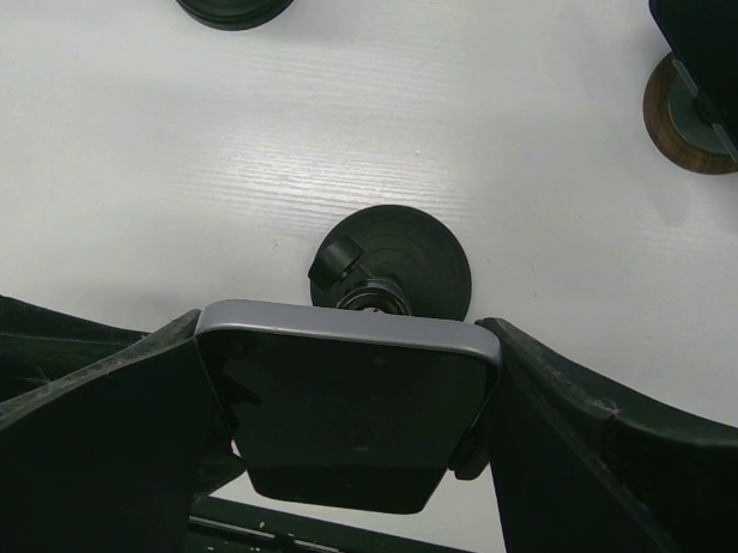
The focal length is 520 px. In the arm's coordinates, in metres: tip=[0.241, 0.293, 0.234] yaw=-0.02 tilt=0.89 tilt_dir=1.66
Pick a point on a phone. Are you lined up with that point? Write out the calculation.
Phone: at (354, 390)
Where the gripper would land, going straight down: (346, 326)
Gap right in the image ≈ 0.005 m
Gap up in the image ≈ -0.012 m
Image right, in the arm's axes = (cos(yaw), sin(yaw)) = (cos(-0.02), sin(-0.02)) = (1.000, -0.020)
Image up, in the arm's axes = (-sin(yaw), cos(yaw)) = (0.020, 1.000)
Move = gap right × image right + gap up × image up = 0.005 × (1.000, -0.020) + (-0.012) × (0.020, 1.000) = (0.005, -0.012) m
New position = tip + move = (0.241, 0.293) + (0.005, -0.012) = (0.246, 0.281) m
Distance to move = √(0.005² + (-0.012)²) = 0.013 m
Lined up (within 0.02 m)? 0.013 < 0.02, so yes
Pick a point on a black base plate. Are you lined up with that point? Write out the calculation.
Black base plate: at (234, 2)
Where the gripper would land, going straight down: (346, 326)
Gap right in the image ≈ -0.114 m
Gap up in the image ≈ 0.207 m
Image right, in the arm's axes = (cos(yaw), sin(yaw)) = (cos(-0.02), sin(-0.02)) = (1.000, -0.020)
Image up, in the arm's axes = (-sin(yaw), cos(yaw)) = (0.020, 1.000)
Move = gap right × image right + gap up × image up = -0.114 × (1.000, -0.020) + 0.207 × (0.020, 1.000) = (-0.110, 0.209) m
New position = tip + move = (0.241, 0.293) + (-0.110, 0.209) = (0.131, 0.502) m
Distance to move = √((-0.110)² + 0.209²) = 0.236 m
Lined up (within 0.02 m)? 0.236 ≥ 0.02, so no
